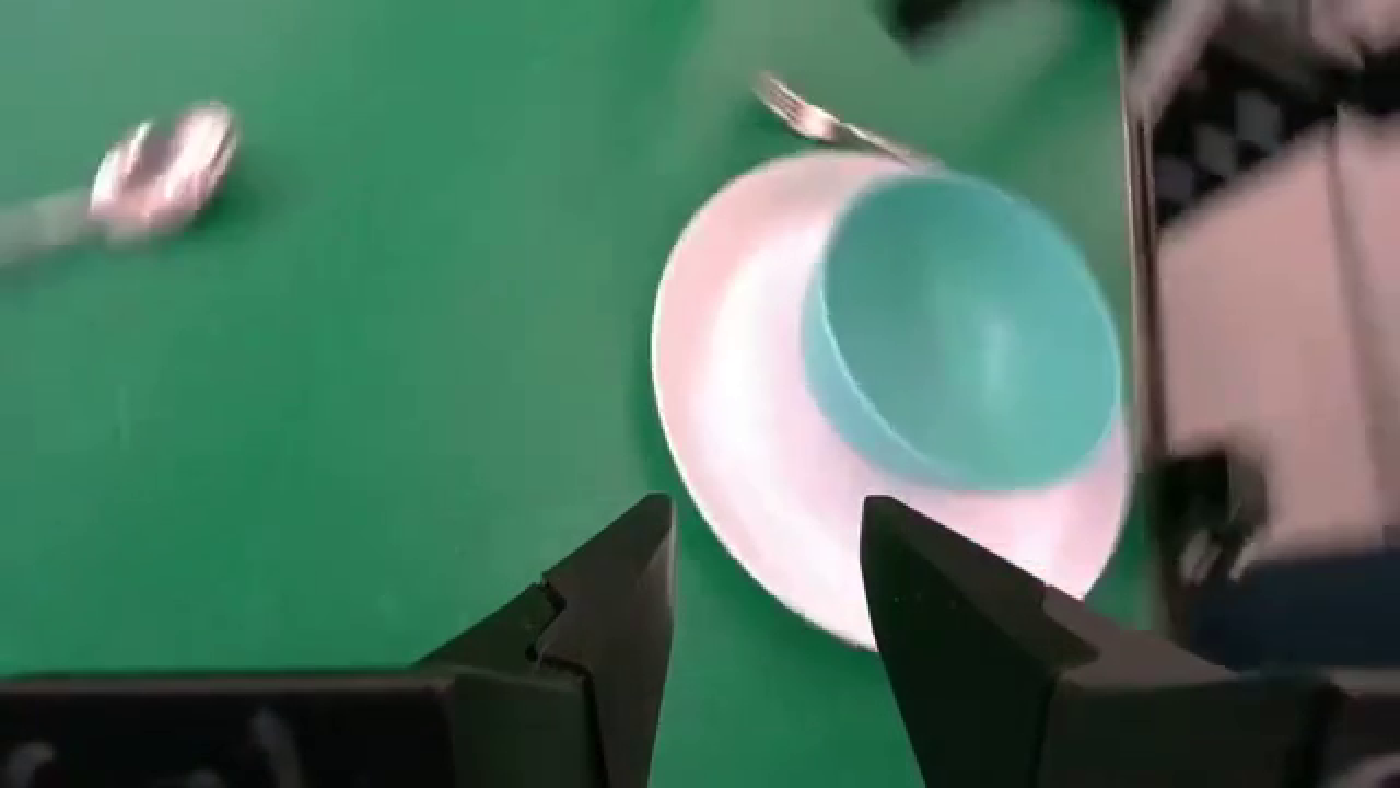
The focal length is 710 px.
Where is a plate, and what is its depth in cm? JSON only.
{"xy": [775, 478], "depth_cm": 34.0}
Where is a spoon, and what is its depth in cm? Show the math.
Position in the image: (162, 167)
Edge pixels: (105, 154), (132, 240)
Apparent size = √((132 − 105)² + (240 − 154)²) = 90 px
Real size ≈ 3.9 cm
Distance from the camera = focal length × real size / apparent size = 710 × 3.9 / 90 = 30.8 cm
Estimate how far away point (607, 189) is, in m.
0.390
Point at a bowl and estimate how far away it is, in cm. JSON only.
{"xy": [959, 340], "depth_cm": 38.4}
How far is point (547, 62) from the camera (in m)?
0.416
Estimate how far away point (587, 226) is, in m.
0.378
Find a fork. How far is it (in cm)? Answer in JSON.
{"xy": [803, 117], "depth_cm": 44.1}
